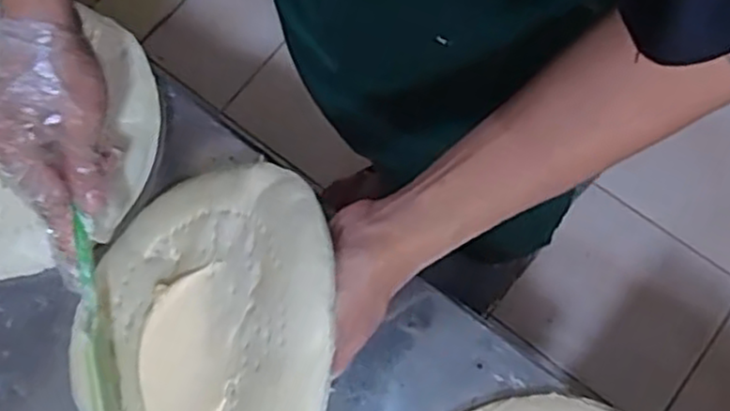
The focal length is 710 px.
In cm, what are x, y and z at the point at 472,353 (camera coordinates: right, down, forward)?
(6.3, 8.9, 44.1)

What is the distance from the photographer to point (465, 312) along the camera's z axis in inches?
17.79

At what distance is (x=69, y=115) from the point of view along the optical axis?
36.1 centimetres

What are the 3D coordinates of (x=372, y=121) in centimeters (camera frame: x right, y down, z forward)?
(0.4, -7.6, 64.3)

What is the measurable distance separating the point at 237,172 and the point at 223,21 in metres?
1.059

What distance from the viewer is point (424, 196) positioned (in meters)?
0.361

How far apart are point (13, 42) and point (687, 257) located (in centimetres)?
117.6

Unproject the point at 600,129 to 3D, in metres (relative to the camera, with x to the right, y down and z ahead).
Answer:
(0.108, -0.036, 0.346)

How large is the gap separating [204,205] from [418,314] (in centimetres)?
14.9

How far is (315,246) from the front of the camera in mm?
347

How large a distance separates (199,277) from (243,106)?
970 mm

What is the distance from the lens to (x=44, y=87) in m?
0.350

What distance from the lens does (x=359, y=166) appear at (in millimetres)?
1289

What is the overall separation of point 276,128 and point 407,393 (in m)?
0.933

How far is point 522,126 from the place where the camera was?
35.3cm

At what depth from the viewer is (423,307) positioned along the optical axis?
1.481ft

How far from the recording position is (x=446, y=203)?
357mm

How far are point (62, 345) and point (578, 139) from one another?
12.92 inches
